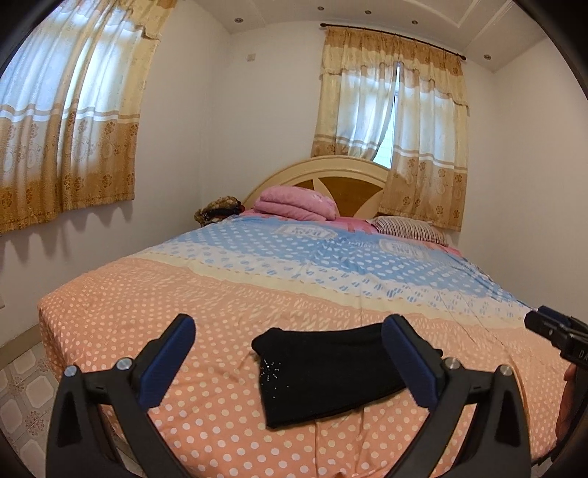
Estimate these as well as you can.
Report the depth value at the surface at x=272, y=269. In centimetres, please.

Depth: 68 cm.

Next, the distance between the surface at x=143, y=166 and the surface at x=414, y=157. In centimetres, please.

Best guess: 219 cm.

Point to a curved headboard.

x=331, y=172

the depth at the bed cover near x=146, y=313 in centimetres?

The camera is 38 cm from the bed cover near x=146, y=313.

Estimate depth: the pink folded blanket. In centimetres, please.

157 cm.

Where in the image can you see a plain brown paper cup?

I'd need a view that shows the plain brown paper cup, and this one doesn't.

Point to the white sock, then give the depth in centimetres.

I can't find the white sock in this picture.

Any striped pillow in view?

yep

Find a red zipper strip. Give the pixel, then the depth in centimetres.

I can't tell, because I don't see any red zipper strip.

